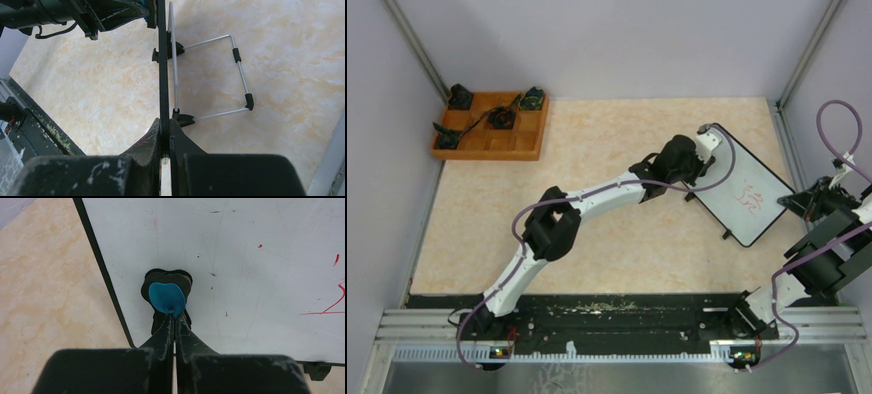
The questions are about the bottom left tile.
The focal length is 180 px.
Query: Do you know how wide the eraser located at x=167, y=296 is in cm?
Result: 2.5 cm
